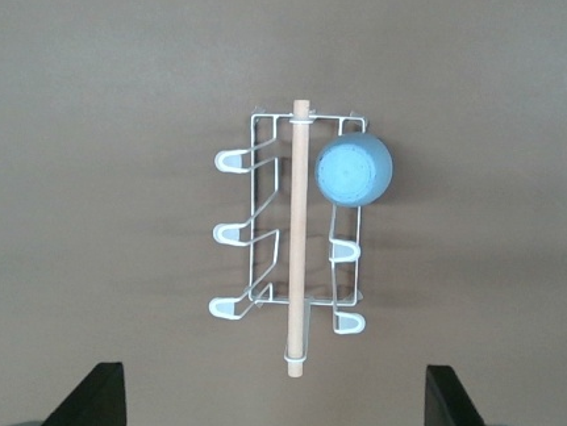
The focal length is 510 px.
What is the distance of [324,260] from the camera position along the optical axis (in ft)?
2.063

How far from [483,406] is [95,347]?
0.510 metres

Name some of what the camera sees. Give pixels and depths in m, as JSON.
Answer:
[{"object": "cup holder", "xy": [299, 237], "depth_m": 0.449}]

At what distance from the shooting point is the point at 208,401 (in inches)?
26.84

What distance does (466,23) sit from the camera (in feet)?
1.844

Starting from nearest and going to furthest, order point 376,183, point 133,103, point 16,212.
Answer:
point 376,183 → point 133,103 → point 16,212

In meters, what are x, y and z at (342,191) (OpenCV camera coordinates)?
(0.053, -0.019, 0.453)

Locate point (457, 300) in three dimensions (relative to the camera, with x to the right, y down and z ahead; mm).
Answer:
(215, 108, 624)

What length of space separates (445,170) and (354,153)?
0.200 m

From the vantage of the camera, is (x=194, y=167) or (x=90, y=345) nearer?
(x=194, y=167)

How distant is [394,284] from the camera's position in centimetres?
62.8

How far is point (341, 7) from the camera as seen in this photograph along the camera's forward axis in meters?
0.572

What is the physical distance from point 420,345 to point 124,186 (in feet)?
1.377

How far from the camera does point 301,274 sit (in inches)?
17.93

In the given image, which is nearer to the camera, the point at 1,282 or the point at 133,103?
the point at 133,103

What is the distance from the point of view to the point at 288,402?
67.1cm

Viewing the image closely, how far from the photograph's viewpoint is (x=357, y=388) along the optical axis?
2.160 ft

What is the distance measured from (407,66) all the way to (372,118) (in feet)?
0.233
